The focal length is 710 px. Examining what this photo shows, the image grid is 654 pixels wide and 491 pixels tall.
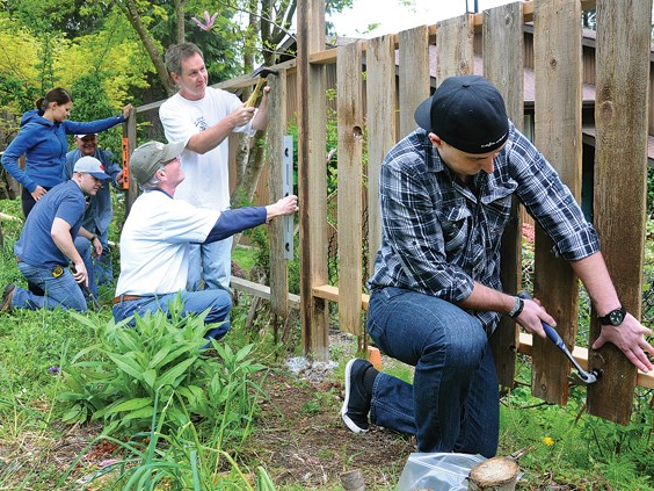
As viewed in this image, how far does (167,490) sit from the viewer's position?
279 cm

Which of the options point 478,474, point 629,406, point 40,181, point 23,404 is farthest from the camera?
point 40,181

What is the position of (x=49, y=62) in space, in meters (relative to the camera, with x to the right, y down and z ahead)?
(-3.68, -2.43, 9.48)

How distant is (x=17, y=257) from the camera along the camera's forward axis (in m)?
6.00

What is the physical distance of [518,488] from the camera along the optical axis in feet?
9.18

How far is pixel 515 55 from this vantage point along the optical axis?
3020 millimetres

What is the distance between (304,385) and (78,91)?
5.21 m

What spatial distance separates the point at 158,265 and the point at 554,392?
91.4 inches

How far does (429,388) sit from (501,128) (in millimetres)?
1055

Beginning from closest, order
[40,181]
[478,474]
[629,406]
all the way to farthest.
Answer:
[478,474]
[629,406]
[40,181]

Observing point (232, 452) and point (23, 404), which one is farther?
point (23, 404)

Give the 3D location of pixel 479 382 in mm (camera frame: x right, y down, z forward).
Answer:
(670, 602, 3128)

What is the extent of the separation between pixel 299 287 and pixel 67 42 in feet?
35.0

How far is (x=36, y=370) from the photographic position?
4.29m

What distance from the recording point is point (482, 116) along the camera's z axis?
8.30 ft

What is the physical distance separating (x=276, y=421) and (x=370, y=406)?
520 millimetres

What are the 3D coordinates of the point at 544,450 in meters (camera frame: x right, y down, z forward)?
(0.98, 0.92, 3.20)

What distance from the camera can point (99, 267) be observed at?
23.9 ft

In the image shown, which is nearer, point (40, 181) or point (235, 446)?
point (235, 446)

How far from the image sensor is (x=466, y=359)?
2.77m

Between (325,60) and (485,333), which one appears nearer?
(485,333)

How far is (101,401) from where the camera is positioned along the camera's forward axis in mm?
3511

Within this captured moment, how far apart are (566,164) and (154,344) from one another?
204cm
